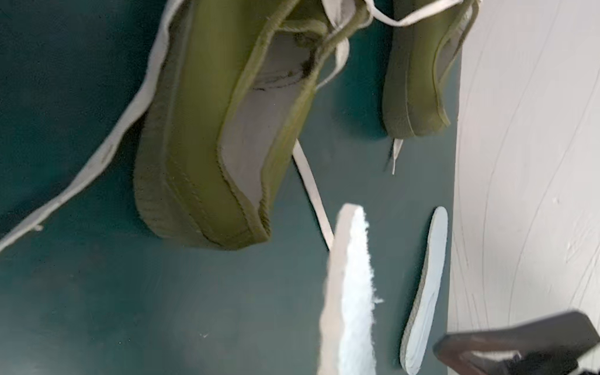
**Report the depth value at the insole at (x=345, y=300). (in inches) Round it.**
About 4 in.

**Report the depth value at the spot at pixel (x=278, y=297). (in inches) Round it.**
About 12 in.

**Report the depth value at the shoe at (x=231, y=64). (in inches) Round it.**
About 8 in.

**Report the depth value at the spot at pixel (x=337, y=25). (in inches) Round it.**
About 8 in.

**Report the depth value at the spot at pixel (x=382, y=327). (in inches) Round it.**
About 18 in.

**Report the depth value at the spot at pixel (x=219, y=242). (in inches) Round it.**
About 7 in.

